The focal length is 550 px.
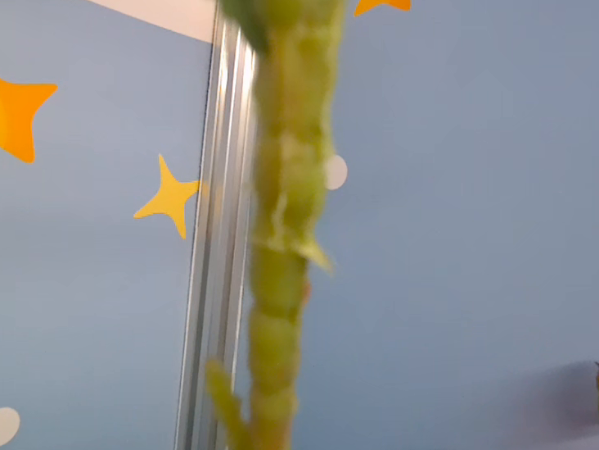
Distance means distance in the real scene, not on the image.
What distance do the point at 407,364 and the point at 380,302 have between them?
41mm

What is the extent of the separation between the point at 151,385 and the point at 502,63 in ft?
1.129

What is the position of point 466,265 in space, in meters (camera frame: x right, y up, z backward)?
(0.100, -0.022, -0.352)

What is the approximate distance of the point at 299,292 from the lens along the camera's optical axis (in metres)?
0.068

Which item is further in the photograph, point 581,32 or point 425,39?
point 425,39

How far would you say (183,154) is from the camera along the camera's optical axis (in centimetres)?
45.4

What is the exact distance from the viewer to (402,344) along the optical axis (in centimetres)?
38.1

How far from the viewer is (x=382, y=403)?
391 millimetres

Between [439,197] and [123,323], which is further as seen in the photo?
[123,323]

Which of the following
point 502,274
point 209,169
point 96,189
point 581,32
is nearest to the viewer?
point 581,32

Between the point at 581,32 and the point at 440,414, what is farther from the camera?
the point at 440,414

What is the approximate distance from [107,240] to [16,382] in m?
0.110

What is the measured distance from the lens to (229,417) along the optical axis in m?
0.085

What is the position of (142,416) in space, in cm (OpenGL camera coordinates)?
(-13.1, -14.5, -45.0)

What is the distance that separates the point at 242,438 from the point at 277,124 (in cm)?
4.0

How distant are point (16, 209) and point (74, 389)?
0.134 m

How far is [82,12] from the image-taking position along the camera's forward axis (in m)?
0.371

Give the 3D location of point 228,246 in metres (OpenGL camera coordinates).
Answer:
(-0.062, -0.015, -0.466)

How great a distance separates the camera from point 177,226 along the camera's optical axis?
45.8 centimetres

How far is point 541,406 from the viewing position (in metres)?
0.323

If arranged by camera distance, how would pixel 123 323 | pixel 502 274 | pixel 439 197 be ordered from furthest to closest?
pixel 123 323, pixel 439 197, pixel 502 274

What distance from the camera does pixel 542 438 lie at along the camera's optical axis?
322mm

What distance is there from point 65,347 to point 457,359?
271 millimetres
